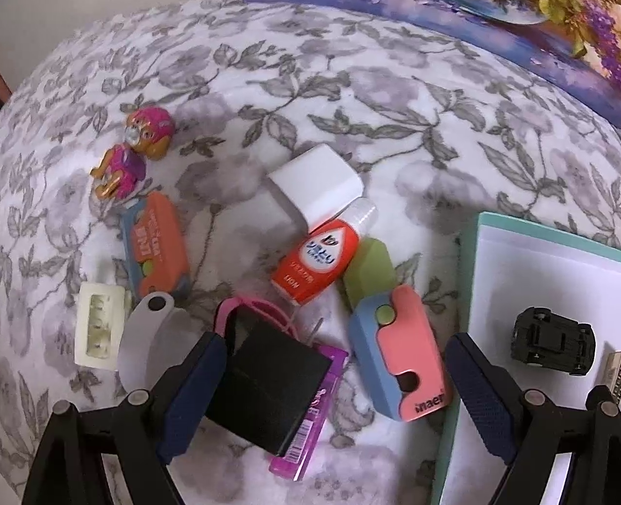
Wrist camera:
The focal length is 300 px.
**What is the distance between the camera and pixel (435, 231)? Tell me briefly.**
Looking through the camera, pixel (435, 231) is about 18.0 cm away.

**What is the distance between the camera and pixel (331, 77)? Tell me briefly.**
Looking through the camera, pixel (331, 77) is about 21.6 cm away.

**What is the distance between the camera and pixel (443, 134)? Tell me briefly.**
Looking through the camera, pixel (443, 134) is about 20.8 cm away.

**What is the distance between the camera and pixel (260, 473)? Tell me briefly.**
Looking through the camera, pixel (260, 473) is about 13.3 cm away.

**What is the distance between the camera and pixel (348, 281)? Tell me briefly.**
Looking through the camera, pixel (348, 281) is about 16.1 cm away.

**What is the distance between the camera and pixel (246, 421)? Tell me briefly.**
Looking through the camera, pixel (246, 421) is about 10.6 cm away.

